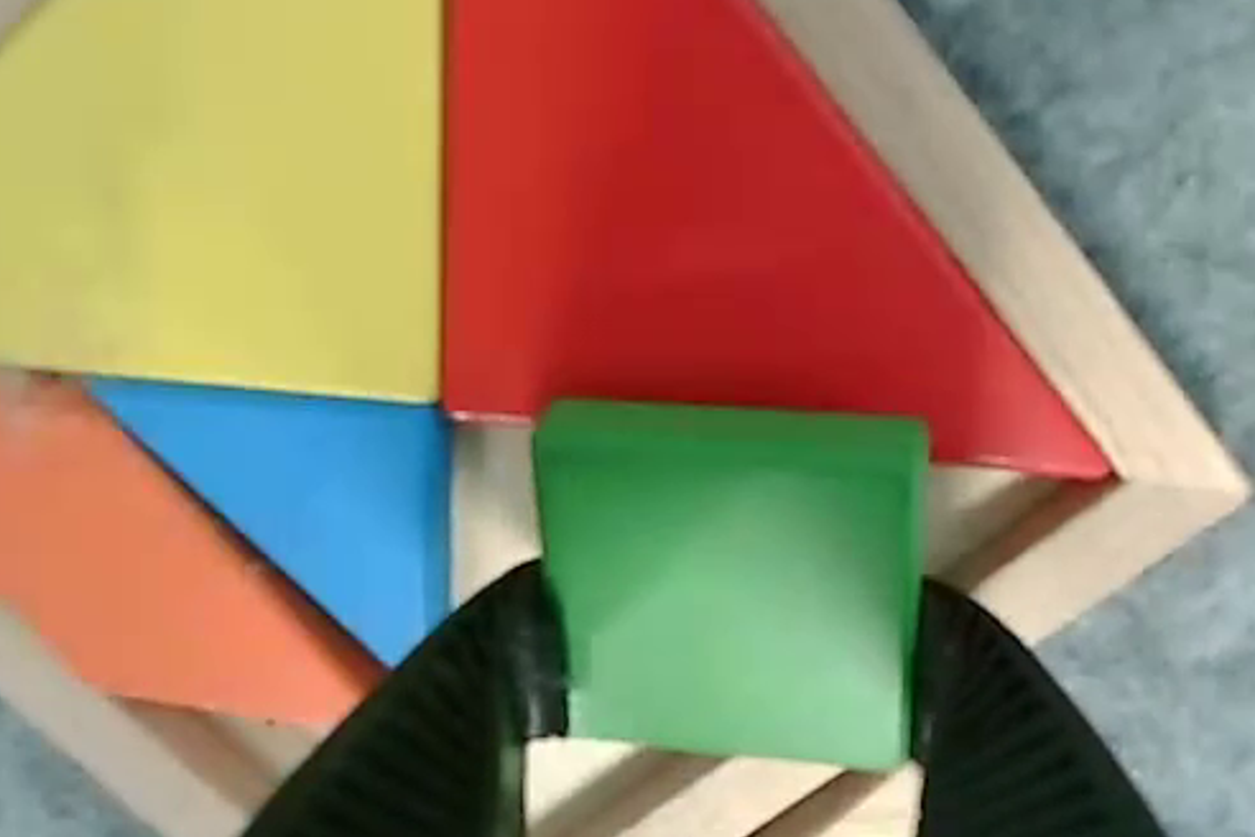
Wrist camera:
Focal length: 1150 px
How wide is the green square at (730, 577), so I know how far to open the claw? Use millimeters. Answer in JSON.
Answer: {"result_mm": 36}
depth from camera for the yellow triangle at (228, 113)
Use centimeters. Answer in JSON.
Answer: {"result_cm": 10.5}
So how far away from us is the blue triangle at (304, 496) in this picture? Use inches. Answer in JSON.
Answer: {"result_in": 4.7}
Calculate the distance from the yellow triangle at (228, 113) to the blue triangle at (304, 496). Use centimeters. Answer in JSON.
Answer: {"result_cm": 3.8}
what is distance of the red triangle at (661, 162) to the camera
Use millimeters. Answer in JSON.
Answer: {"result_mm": 107}
